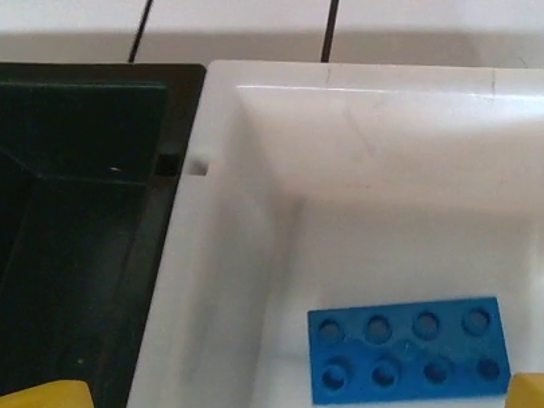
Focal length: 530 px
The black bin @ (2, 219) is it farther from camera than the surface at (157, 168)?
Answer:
yes
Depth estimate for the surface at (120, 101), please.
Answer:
around 0.173 m
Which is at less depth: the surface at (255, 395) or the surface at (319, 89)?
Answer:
the surface at (319, 89)
